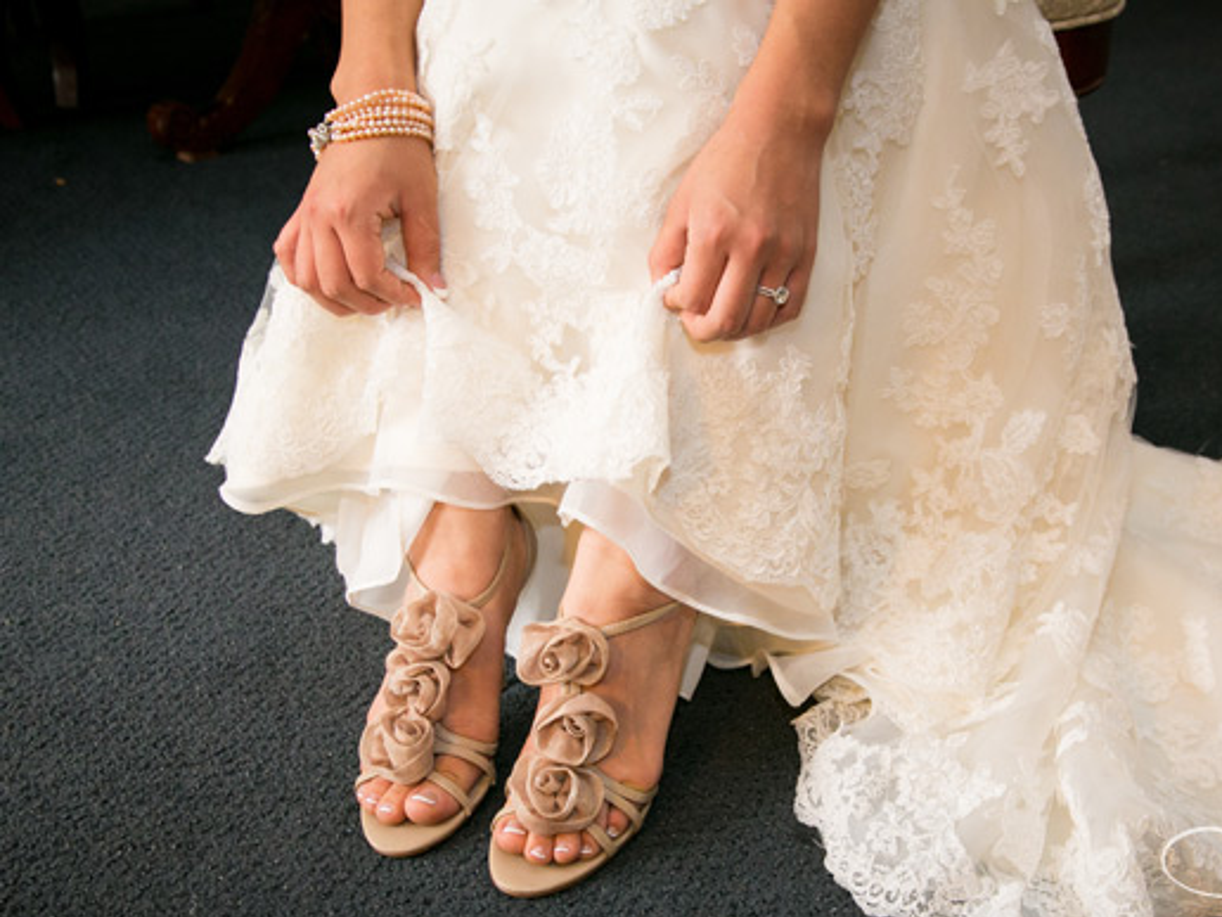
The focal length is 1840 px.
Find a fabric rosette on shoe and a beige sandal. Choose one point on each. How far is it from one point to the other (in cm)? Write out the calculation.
Fabric rosette on shoe: pixel (439, 629), depth: about 100.8 cm
Beige sandal: pixel (425, 704), depth: about 99.4 cm
Offset across the image: about 4.0 cm
Depth offset = 100.8 - 99.4 = 1.4 cm
Distance = sqrt(offset across the image^2 + depth offset^2) = sqrt(4.0^2 + 1.4^2) = 4.2 cm
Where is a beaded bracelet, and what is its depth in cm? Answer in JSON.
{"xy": [375, 119], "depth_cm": 99.0}
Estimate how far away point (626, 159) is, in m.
0.959
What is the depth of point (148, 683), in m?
1.100
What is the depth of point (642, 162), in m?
0.958
